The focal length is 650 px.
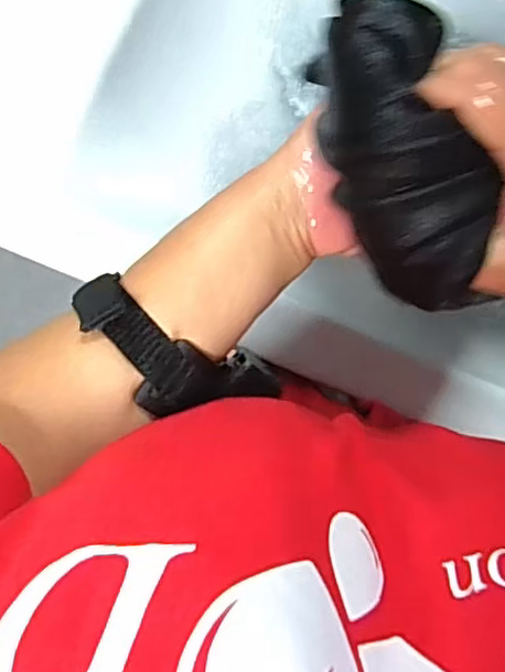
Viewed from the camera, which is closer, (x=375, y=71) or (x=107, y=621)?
(x=107, y=621)

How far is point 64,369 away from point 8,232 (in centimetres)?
25.5

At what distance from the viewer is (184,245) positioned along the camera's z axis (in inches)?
13.01

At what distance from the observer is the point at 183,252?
328mm

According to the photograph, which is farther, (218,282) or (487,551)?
(218,282)

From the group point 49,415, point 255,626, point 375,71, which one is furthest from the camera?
point 49,415

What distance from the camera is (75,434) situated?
0.311 meters

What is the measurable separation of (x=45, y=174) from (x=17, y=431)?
301 mm

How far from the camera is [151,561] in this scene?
0.201m

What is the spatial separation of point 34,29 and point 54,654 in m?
0.496

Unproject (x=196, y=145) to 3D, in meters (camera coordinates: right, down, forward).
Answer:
(-0.051, -0.177, 0.581)

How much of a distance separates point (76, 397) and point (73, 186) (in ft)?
0.930

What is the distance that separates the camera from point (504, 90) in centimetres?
20.7

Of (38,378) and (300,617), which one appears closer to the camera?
(300,617)

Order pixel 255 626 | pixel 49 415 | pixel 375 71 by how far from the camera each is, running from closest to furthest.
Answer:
pixel 255 626, pixel 375 71, pixel 49 415

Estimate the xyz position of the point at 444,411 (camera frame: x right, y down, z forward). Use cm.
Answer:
(15.3, 5.5, 51.3)

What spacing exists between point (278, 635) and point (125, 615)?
0.131ft

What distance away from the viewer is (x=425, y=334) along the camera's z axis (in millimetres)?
566

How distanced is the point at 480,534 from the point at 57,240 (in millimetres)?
409

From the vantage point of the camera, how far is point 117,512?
22.5 centimetres

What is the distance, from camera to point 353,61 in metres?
0.221

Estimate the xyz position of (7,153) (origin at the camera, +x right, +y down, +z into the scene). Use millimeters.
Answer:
(-199, -154, 541)

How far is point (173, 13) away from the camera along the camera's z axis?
532mm
